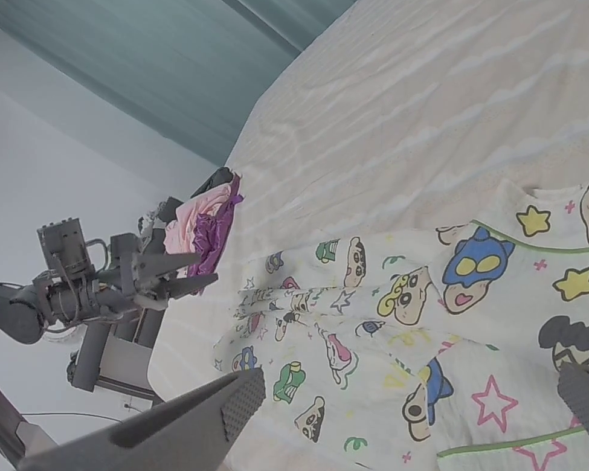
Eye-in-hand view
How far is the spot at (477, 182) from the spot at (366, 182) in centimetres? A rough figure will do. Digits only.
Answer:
16
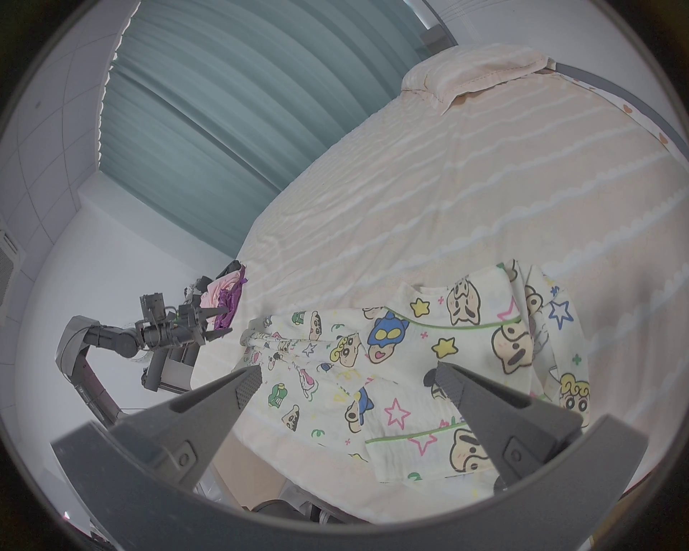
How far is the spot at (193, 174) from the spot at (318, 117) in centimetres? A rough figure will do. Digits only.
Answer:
140
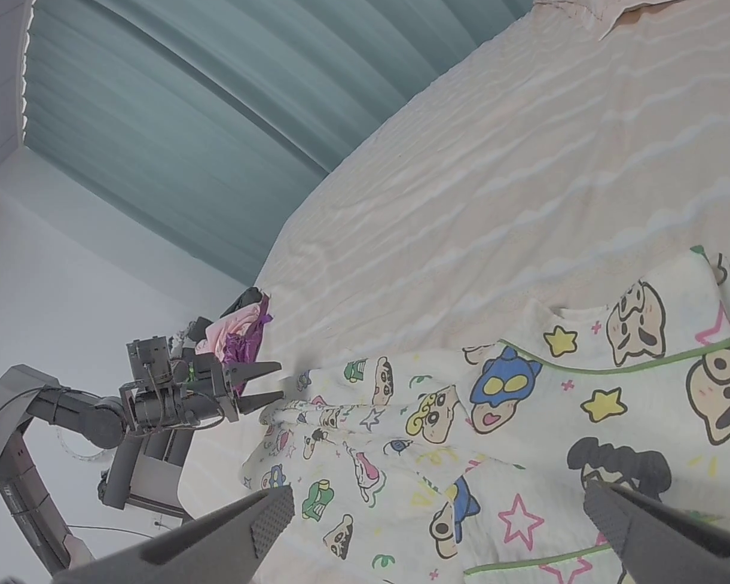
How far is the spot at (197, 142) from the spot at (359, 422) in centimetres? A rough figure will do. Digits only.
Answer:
211
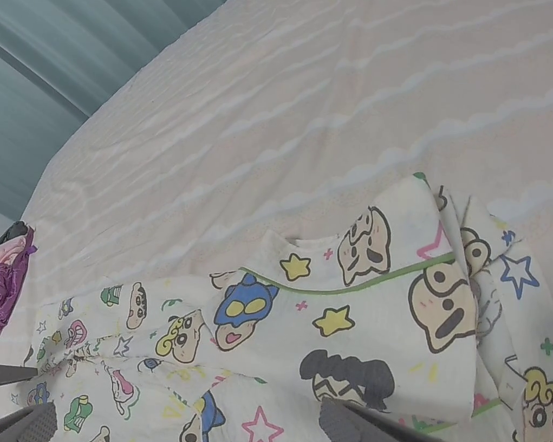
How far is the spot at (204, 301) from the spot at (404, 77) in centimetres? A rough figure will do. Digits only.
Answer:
29
